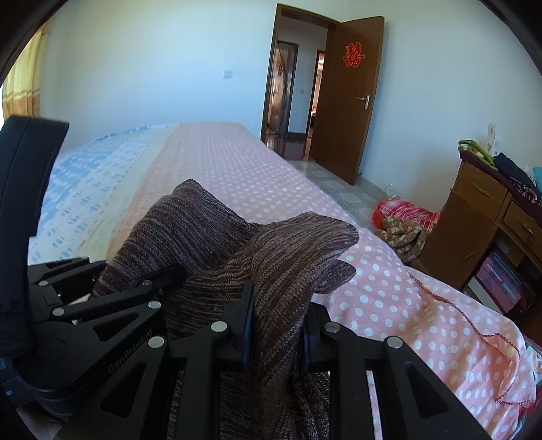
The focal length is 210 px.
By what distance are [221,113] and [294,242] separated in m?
2.123

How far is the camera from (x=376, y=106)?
153.1 cm

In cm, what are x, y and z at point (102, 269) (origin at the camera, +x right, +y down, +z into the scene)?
(-13.0, 2.7, 11.8)

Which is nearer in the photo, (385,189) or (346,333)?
(346,333)

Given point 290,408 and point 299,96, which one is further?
point 299,96

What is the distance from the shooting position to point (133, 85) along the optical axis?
1.268m

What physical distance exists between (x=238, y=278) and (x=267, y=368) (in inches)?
2.51

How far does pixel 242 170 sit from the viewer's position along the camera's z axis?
0.444 metres

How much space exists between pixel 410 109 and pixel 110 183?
1949 mm

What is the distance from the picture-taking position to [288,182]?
418 mm

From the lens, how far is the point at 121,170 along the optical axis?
1.362 ft

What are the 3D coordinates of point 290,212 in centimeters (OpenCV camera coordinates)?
(2.7, -3.3, 32.0)

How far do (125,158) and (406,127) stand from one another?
1880 mm

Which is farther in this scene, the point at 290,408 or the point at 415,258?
the point at 415,258

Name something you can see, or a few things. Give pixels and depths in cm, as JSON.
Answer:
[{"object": "open door", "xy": [349, 101], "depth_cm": 173.4}]

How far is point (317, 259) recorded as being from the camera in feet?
0.357

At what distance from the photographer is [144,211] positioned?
0.932 ft

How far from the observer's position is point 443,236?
30.91 inches
